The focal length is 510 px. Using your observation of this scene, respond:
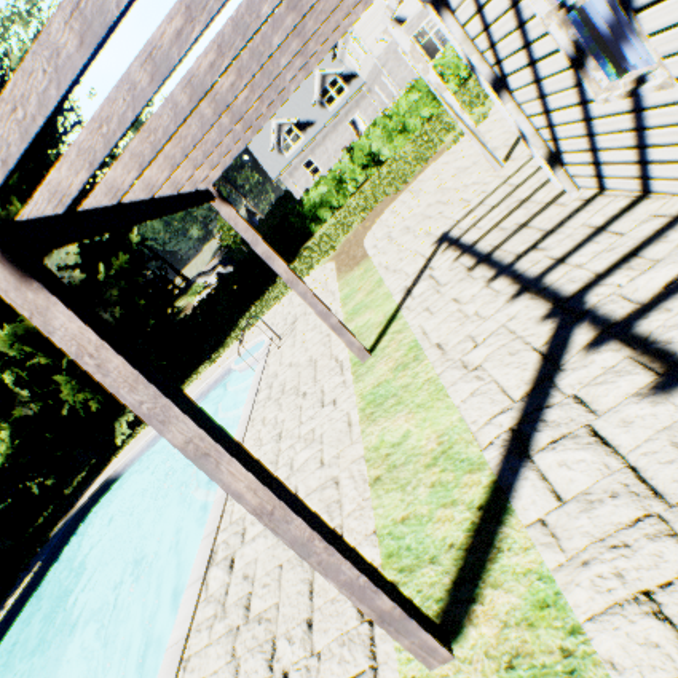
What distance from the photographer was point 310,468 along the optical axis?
5.70m

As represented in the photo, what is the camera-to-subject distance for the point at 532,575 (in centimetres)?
273

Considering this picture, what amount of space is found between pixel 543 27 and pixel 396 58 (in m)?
34.4

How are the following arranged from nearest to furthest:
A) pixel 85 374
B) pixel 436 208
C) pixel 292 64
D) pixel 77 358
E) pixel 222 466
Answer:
pixel 77 358 → pixel 222 466 → pixel 292 64 → pixel 436 208 → pixel 85 374

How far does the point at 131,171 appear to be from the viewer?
3.39 metres

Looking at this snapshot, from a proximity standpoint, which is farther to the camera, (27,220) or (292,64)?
(292,64)

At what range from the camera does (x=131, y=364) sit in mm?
2068

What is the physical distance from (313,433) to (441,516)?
3074 millimetres

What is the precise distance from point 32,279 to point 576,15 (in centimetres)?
462

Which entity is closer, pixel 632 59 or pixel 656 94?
pixel 656 94

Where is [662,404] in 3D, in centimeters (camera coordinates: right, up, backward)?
(178, -39, -309)

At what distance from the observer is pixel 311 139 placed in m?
45.8

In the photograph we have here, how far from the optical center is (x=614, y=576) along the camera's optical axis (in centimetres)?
243

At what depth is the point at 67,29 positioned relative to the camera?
175cm

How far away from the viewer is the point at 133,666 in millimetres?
10176

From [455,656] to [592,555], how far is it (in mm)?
865

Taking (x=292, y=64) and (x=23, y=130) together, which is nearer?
(x=23, y=130)

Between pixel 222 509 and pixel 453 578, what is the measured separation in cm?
426

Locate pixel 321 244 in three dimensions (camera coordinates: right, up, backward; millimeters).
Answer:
(-891, 3796, -22094)

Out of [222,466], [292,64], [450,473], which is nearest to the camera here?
[222,466]

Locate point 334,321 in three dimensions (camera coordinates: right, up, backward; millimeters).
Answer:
(-108, 195, -7007)

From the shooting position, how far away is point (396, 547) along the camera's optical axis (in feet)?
11.9

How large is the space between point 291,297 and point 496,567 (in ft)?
49.0
